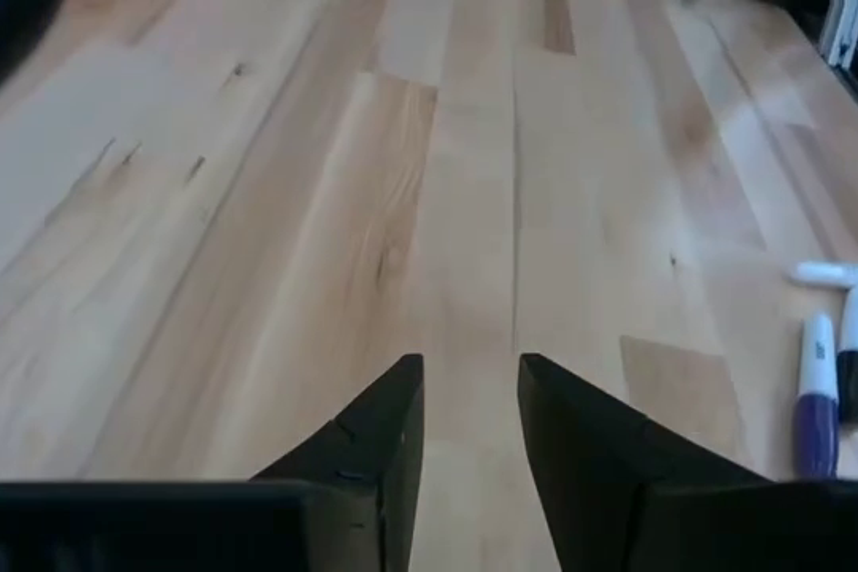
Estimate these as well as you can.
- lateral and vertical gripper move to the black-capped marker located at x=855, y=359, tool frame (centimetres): 16 to the right, 4 down
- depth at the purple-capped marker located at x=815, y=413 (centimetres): 19
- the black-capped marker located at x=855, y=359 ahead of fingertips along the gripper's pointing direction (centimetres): 9
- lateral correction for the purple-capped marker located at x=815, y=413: right
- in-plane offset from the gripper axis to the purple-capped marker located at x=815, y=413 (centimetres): 13 to the right, 5 down
